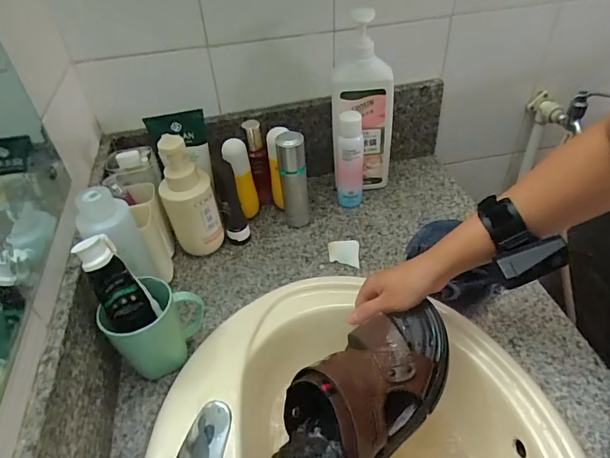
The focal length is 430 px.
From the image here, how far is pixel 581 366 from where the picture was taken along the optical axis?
1.695ft

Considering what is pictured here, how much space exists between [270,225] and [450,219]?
0.302 m

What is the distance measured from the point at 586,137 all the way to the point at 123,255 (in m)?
0.516

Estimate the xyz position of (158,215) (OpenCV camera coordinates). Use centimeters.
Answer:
(-22.1, -2.0, 64.6)

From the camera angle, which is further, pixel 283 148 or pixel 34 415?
pixel 283 148

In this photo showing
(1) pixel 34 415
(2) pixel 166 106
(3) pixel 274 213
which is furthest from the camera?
(3) pixel 274 213

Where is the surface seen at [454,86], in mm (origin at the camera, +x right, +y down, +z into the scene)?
(270, -257, 773)

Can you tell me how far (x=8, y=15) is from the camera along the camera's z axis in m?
0.551

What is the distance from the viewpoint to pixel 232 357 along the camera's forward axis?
0.549 m

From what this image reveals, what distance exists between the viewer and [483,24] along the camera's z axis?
71.5 centimetres

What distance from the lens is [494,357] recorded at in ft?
1.728

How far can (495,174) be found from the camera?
933mm

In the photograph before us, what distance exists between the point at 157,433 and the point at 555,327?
512 mm

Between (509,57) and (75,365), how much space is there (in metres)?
0.827

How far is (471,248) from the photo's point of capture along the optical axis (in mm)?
461

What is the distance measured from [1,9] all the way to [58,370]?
46.3 cm

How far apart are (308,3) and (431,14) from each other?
0.249 metres

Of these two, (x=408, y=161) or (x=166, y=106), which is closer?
(x=166, y=106)

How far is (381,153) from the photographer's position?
738 mm

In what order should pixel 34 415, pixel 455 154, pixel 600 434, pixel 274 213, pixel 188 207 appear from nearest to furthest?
pixel 34 415 < pixel 600 434 < pixel 188 207 < pixel 274 213 < pixel 455 154

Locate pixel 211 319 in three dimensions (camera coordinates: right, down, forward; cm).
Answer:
(-13.3, 12.8, 60.7)

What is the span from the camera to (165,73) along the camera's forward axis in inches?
25.70

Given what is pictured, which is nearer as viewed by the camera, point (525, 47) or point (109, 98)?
point (109, 98)
